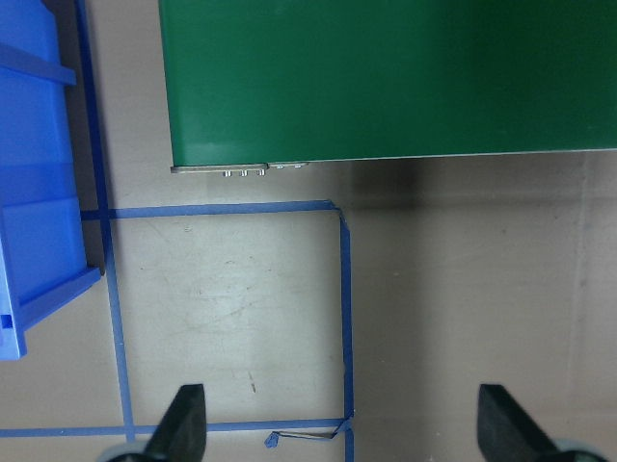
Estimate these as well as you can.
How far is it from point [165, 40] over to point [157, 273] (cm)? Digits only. 22.3
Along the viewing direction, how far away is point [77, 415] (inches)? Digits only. 19.0
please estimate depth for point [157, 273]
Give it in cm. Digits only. 45.6
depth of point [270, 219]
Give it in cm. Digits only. 44.8
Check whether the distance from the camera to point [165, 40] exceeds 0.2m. Yes
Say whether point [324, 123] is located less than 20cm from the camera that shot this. No
